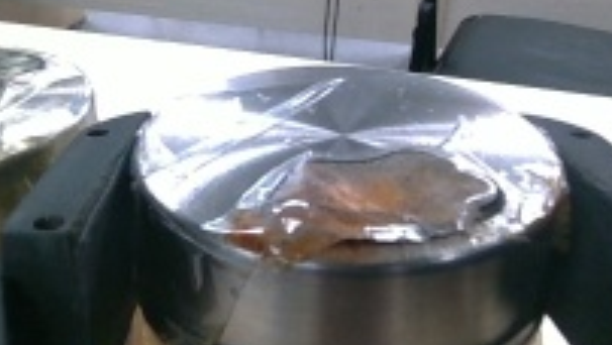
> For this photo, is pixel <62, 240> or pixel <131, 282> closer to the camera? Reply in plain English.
Pixel <62, 240> is nearer.
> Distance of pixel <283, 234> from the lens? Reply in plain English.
Somewhere near 71 millimetres.
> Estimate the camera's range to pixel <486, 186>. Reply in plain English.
It's about 81 millimetres away.
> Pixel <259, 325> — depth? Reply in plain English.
It's roughly 71 millimetres from the lens.
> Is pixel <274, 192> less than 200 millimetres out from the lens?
Yes.
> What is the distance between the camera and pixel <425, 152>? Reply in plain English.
About 86 millimetres from the camera.
